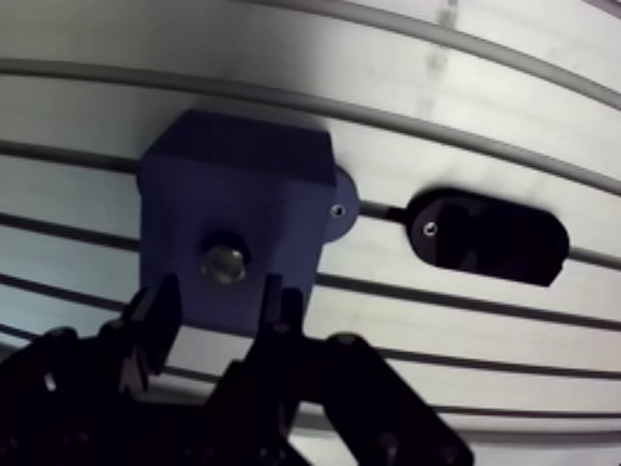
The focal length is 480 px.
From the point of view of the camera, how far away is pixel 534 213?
0.250m

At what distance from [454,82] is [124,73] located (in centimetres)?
17.0

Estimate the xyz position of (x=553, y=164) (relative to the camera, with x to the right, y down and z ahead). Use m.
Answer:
(0.140, -0.040, 0.247)

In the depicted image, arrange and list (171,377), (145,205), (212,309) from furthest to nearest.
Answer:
(171,377) > (212,309) > (145,205)

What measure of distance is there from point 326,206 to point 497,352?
0.662ft

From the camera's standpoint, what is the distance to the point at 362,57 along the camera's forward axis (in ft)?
0.717

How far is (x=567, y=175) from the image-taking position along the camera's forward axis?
0.250m

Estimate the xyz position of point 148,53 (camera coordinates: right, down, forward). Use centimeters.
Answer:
(-8.1, -9.0, 21.6)

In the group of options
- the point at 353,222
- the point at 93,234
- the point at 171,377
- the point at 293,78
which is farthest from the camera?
the point at 171,377

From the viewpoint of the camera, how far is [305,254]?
190 millimetres

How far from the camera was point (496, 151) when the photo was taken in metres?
0.245

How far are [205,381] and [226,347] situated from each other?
39 millimetres

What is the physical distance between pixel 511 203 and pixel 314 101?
0.404ft

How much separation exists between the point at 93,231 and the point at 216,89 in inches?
4.71

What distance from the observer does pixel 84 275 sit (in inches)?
11.02

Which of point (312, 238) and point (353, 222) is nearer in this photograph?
point (312, 238)

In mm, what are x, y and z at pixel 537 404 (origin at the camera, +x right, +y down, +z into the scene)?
(186, 139, 338)

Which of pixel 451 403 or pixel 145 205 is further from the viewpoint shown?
pixel 451 403

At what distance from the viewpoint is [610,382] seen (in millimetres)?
330

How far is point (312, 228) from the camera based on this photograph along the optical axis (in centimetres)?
18.5

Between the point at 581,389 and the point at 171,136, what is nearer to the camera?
the point at 171,136

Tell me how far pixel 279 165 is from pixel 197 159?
1.26 inches

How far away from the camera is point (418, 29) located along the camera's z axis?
0.707ft
